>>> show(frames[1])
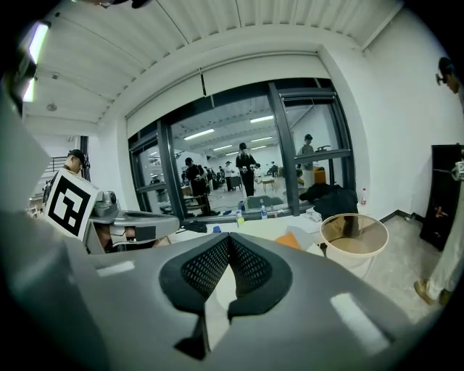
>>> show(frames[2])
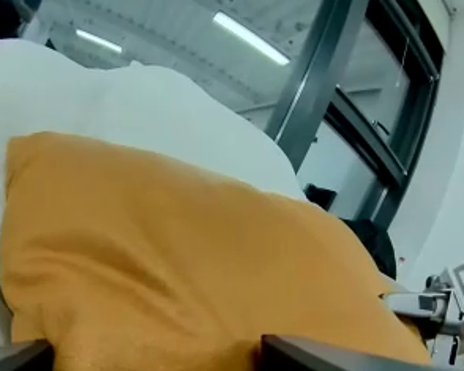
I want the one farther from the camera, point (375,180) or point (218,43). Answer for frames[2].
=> point (218,43)
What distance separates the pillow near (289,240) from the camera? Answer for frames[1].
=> 0.74 m
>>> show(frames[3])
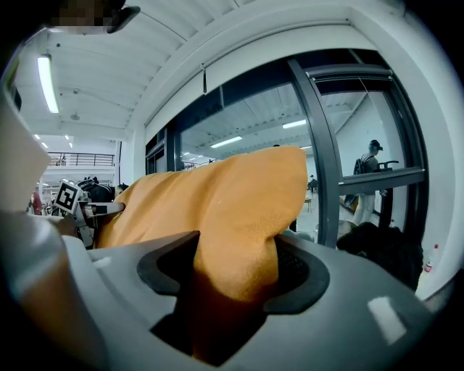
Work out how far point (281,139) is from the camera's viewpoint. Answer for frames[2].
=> 1.03 m
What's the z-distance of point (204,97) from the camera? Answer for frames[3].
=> 0.99 m
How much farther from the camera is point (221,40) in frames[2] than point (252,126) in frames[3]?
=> 0.83 m
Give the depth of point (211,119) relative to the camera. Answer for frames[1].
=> 3.32 m
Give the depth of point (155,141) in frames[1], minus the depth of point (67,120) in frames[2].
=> 1.30 m
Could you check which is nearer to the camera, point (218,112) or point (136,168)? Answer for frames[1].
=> point (136,168)
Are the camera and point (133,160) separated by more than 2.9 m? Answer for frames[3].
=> no
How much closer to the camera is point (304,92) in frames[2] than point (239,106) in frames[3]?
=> 1.19 m
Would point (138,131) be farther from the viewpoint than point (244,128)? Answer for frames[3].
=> no
